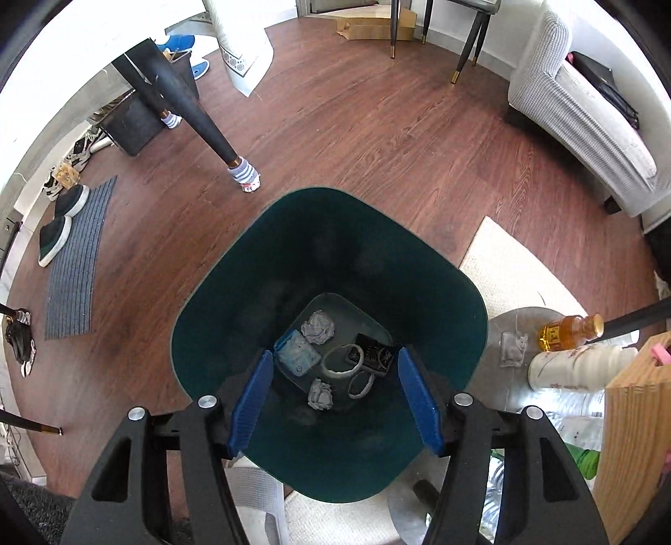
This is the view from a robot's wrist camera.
The point at (442, 352) appears at a camera distance of 23.8 cm.
The camera is separated from the point at (499, 120) by 65.9 cm.
From the lens, the point at (287, 400) is about 35.8 cm away.
The depth of the point at (435, 447) is 6.2 cm.
The camera is separated from the point at (161, 390) by 43.2 cm.
In this image, the depth of the point at (343, 493) is roughly 15.1 cm.
In camera coordinates, the point at (483, 184) has a depth of 56.4 cm.
